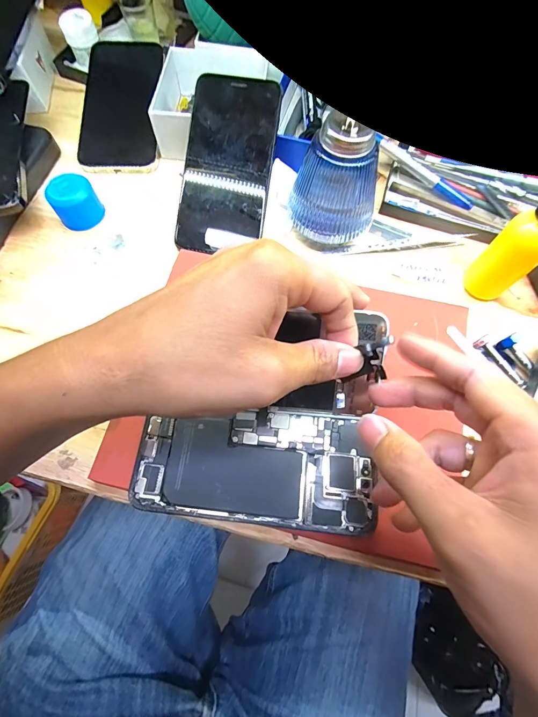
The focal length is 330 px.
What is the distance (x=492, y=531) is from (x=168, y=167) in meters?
0.386

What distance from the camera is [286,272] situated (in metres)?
0.134

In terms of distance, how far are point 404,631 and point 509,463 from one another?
0.277 meters

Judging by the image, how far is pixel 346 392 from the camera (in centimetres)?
22.6

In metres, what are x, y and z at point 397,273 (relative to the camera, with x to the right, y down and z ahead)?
(0.114, -0.075, 0.295)

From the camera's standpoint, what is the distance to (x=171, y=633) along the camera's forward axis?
0.325 m

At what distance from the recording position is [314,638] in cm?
30.3

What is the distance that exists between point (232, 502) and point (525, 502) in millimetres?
155

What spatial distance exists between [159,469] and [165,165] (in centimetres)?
29.8

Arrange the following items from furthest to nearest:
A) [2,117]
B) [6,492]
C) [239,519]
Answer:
[6,492], [2,117], [239,519]

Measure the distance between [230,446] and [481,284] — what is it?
0.791 feet

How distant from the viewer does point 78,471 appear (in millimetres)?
231

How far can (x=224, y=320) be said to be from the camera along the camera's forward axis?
12.6 centimetres

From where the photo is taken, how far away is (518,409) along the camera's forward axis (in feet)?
0.447

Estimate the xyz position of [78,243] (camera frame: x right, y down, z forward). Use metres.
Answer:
(-0.170, -0.102, 0.297)

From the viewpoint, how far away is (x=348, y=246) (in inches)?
11.88

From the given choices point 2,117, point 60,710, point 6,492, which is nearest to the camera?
point 60,710

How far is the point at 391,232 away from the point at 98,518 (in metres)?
0.385

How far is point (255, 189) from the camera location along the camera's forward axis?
0.287 meters

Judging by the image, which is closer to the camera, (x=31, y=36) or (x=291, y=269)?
(x=291, y=269)

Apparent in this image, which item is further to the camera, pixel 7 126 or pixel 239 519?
pixel 7 126

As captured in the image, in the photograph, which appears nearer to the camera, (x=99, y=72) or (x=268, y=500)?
(x=268, y=500)

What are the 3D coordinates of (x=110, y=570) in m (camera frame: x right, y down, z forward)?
(-0.141, 0.189, 0.297)
